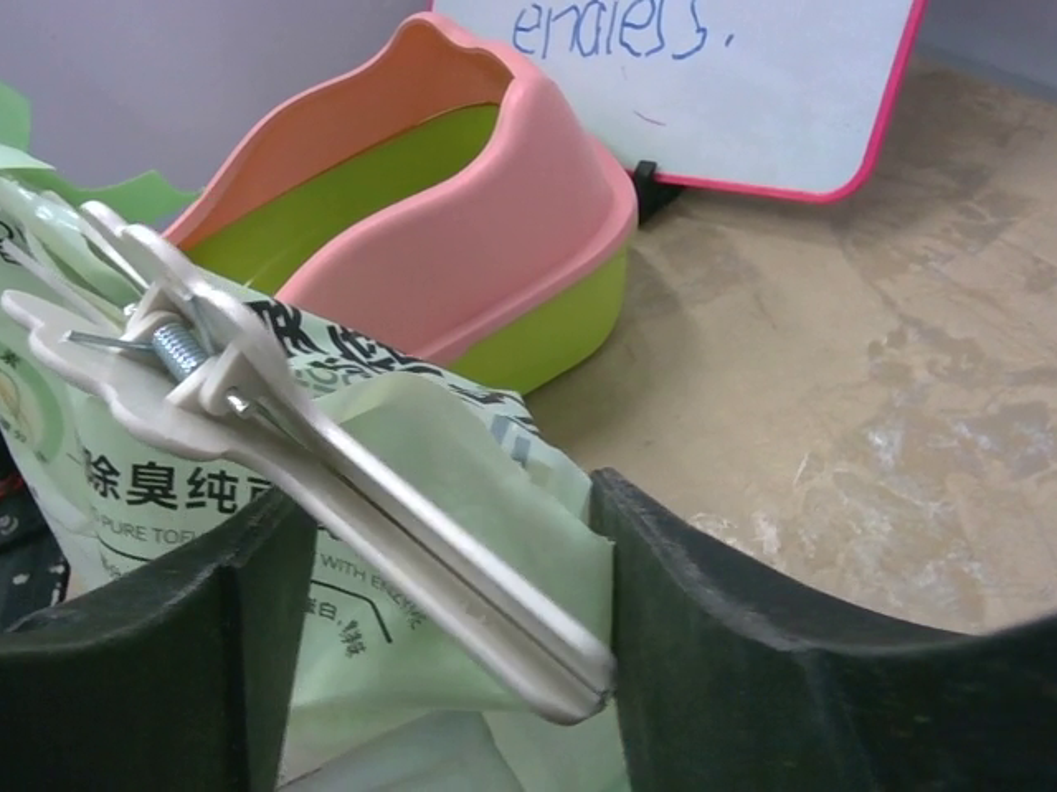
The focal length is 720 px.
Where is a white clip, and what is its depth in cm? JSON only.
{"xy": [238, 416], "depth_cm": 9.8}
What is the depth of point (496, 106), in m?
0.50
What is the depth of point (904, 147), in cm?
46.6
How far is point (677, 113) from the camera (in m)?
0.47
